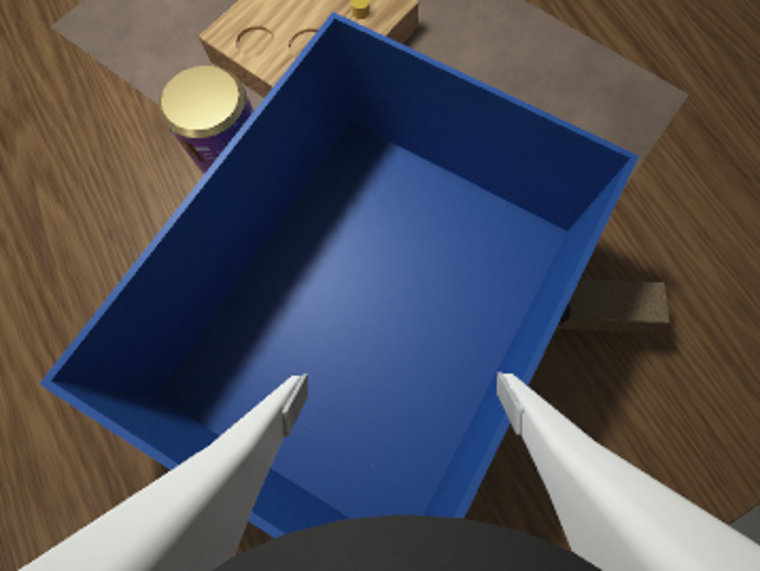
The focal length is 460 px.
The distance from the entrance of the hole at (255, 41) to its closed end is 5 millimeters.
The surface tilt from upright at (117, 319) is 0°.
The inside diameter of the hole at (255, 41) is 39 millimeters.
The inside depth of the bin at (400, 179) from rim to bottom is 127 millimeters.
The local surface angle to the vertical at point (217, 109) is 89°.
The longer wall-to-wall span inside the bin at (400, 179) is 324 millimeters.
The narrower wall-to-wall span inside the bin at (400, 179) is 250 millimeters.
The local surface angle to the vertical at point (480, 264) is 90°.
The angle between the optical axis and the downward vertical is 18°.
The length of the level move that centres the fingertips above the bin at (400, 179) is 95 millimeters.
